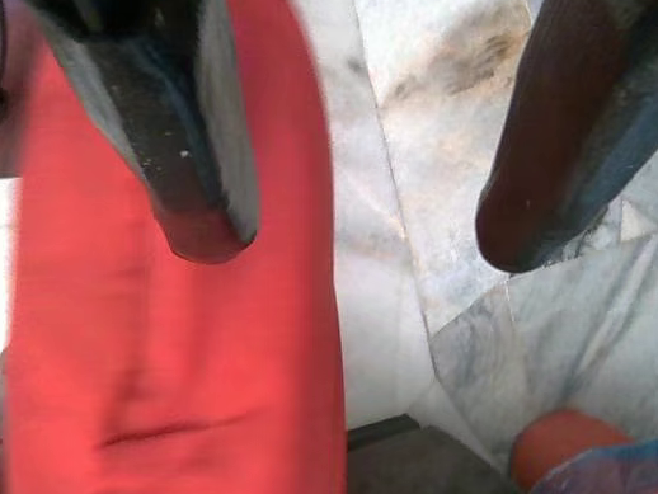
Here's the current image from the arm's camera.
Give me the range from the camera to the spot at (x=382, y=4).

I'd estimate 69.8 cm.

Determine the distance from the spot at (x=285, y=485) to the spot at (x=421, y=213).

Close to 64.6 cm.

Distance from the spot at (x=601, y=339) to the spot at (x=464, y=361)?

Somewhere around 24.2 cm.

